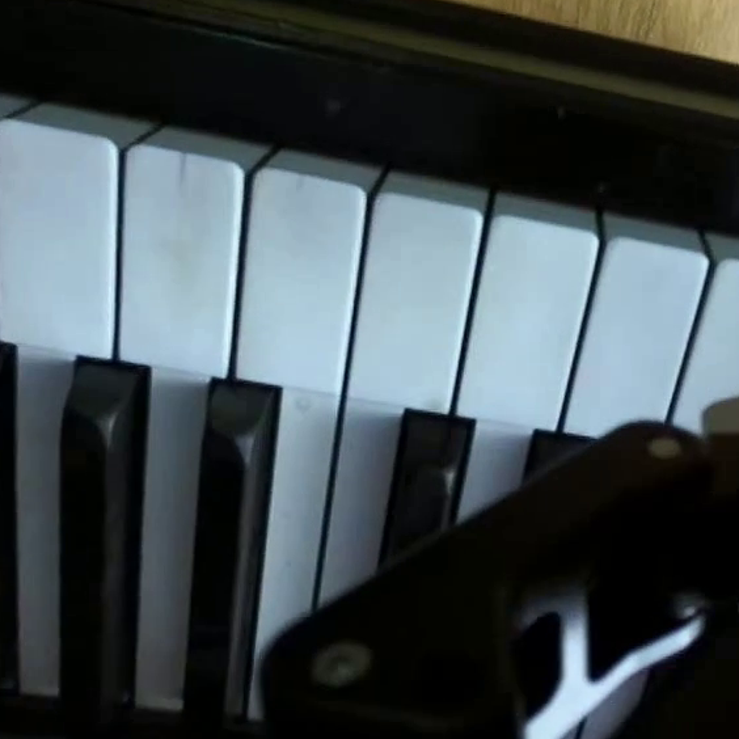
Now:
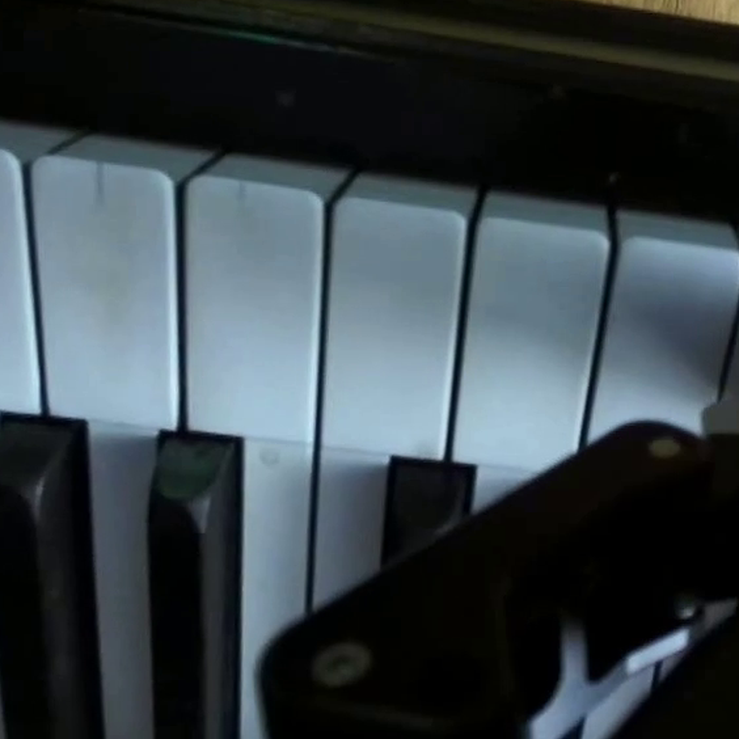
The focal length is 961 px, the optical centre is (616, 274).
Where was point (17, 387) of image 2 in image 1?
[94, 336]
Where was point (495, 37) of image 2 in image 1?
[509, 63]
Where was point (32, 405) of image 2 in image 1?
[104, 351]
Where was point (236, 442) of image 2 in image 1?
[275, 390]
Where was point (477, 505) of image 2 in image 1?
[475, 456]
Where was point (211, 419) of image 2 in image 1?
[256, 371]
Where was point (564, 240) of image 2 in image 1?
[561, 237]
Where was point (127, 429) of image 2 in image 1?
[184, 375]
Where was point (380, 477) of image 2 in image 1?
[394, 425]
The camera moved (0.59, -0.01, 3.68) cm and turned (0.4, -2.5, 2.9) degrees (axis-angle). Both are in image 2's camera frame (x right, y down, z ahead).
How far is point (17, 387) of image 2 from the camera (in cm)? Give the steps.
In image 1: (94, 336)
Lens distortion: small
Corrected for the turn = (94, 336) rotated by (-0.4, 2.5, -2.9) degrees = (151, 366)
Disparity in x = 151 - 17 = 134 px
Pixels from centre = 151 - 616 = -465 px
Depth = (focal length * move right - pixels from centre * move ahead) / disparity = (961 * 0.59 - (-465) * 3.68) / 134 = (566.99 - (-1711.2)) / 134 = 2278.19 / 134 = 17.0 cm
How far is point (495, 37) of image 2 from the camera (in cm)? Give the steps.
In image 1: (509, 63)
Lens distortion: small
Corrected for the turn = (509, 63) rotated by (-0.4, 2.5, -2.9) degrees = (541, 75)
Disparity in x = 541 - 495 = 46 px
Pixels from centre = 541 - 616 = -75 px
Depth = (focal length * move right - pixels from centre * move ahead) / disparity = (961 * 0.59 - (-75) * 3.68) / 46 = (566.99 - (-276)) / 46 = 842.99 / 46 = 18.3 cm
